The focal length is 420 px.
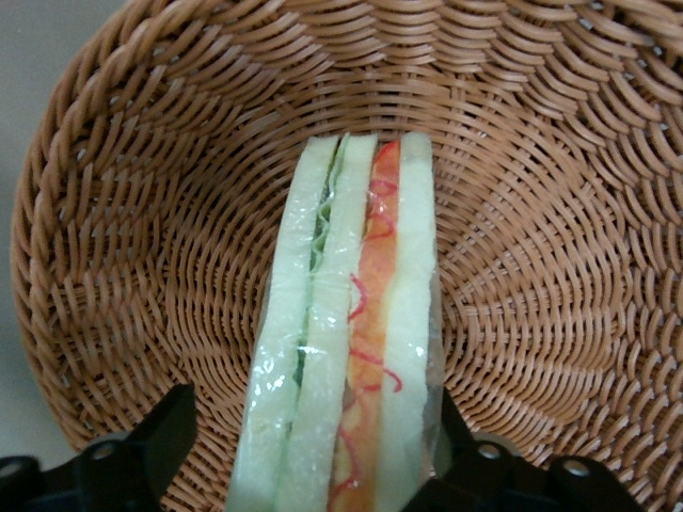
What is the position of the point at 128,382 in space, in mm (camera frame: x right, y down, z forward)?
(-103, 58, 196)

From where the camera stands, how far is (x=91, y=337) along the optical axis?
0.597 ft

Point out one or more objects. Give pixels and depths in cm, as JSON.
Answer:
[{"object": "triangular white-bread sandwich", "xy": [346, 352], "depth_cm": 11.8}]

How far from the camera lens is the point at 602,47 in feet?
0.405

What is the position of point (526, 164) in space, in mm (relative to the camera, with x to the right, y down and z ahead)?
(72, -38, 163)

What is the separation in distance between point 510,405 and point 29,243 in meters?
0.221

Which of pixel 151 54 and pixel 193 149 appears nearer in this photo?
pixel 151 54

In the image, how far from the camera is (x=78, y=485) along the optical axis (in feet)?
0.313

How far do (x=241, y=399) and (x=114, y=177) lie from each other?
12.6cm

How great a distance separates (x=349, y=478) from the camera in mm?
106

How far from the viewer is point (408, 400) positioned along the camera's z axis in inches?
4.47

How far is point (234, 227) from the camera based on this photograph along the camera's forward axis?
18.6 centimetres

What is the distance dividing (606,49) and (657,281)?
0.098m

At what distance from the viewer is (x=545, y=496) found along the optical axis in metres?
0.097

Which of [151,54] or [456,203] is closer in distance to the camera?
[151,54]

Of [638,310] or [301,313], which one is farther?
[638,310]

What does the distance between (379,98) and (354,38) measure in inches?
0.98

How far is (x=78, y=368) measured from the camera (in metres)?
0.180
